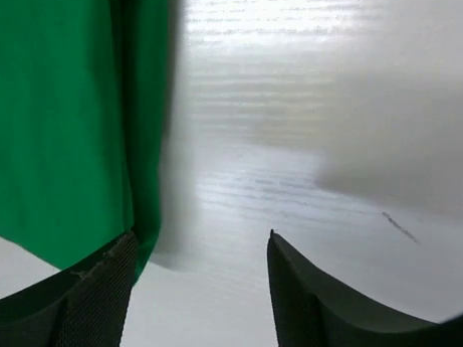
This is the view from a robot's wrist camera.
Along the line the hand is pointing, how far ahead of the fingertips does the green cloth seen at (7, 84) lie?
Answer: ~9.0 cm.
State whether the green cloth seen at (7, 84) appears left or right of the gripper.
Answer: Left.
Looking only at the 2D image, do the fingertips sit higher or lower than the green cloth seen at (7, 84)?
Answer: Lower.
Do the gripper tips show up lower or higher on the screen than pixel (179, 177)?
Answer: Lower.
